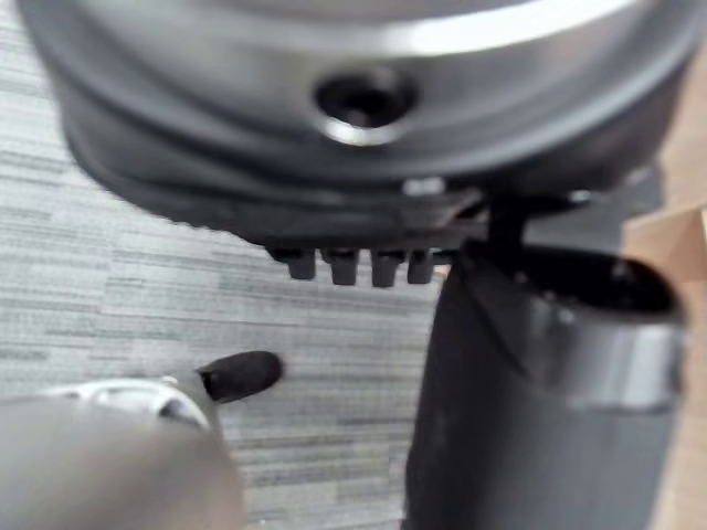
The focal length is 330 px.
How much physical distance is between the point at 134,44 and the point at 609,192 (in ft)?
0.218

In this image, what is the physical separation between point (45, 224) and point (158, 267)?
0.165m

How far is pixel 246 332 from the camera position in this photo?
55.9cm

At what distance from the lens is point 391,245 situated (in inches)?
3.09

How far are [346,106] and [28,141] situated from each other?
0.720 m

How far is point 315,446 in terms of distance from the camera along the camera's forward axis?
0.573 metres

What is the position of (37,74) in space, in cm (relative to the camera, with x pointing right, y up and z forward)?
(-53.6, 34.9, 50.8)

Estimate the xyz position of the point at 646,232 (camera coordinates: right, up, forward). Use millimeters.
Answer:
(303, 62, 357)

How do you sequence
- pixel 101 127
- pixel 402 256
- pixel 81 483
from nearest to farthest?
pixel 101 127, pixel 402 256, pixel 81 483

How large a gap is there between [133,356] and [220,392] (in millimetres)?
143

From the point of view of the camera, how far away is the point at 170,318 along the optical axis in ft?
1.724

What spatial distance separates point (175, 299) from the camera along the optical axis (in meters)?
0.531

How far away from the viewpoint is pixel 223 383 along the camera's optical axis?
51.3 centimetres

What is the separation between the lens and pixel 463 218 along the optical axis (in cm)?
5.8

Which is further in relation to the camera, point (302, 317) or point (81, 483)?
point (302, 317)

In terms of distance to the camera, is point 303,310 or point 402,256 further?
point 303,310

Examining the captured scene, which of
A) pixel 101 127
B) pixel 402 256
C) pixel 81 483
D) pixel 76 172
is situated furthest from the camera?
pixel 76 172

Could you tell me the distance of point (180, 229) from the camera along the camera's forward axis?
54.9 cm

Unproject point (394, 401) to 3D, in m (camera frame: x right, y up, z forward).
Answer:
(0.050, -0.217, 0.632)

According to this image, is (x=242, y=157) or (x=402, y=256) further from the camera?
(x=402, y=256)

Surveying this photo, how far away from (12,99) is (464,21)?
30.62 inches

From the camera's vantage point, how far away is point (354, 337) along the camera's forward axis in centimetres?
62.1

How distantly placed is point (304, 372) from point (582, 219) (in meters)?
0.575
